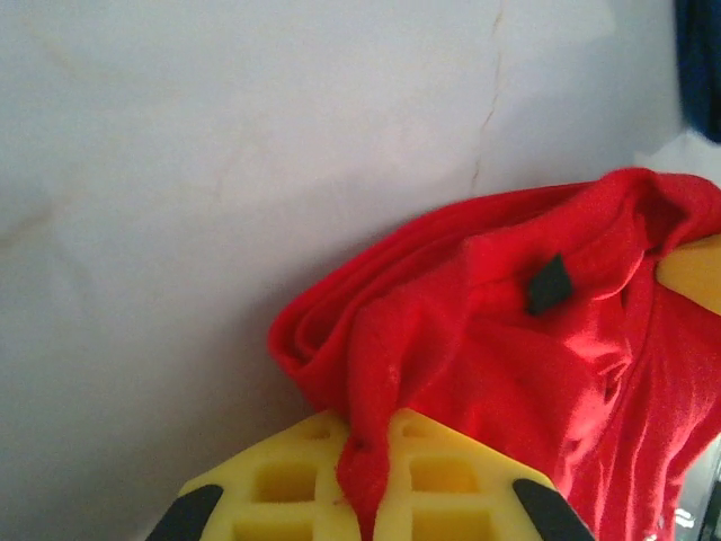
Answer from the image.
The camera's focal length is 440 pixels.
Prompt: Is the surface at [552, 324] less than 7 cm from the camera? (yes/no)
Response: no

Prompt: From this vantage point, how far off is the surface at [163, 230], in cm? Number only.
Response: 8.2

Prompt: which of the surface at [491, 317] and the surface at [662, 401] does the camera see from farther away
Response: surface at [662, 401]

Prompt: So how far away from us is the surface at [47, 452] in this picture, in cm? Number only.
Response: 7.1

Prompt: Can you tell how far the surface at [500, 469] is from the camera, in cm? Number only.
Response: 6.6

